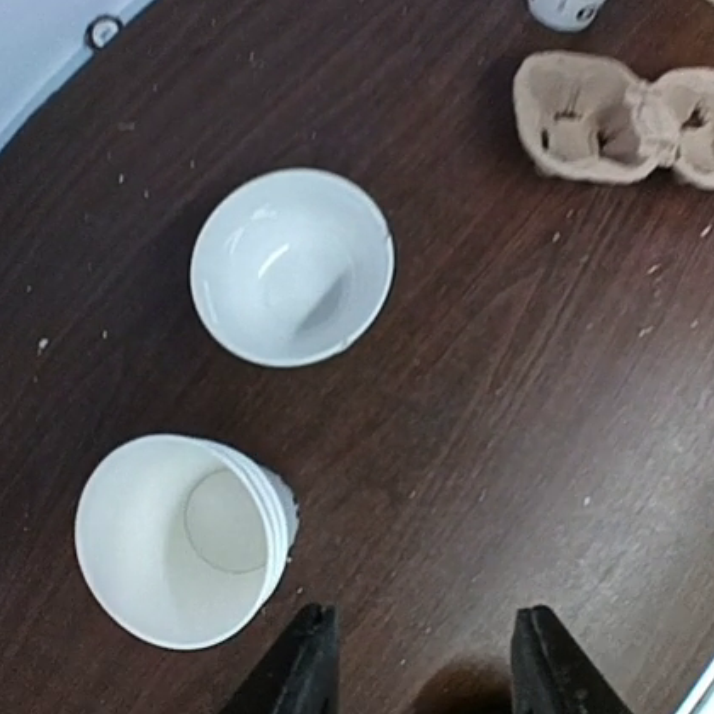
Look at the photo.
### Does the bowl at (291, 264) lie on the left-hand or right-hand side of the gripper? Answer in a sentence.
I'm going with left.

### Distance of the bowl from the lens? Tell me briefly.
363 millimetres or so.

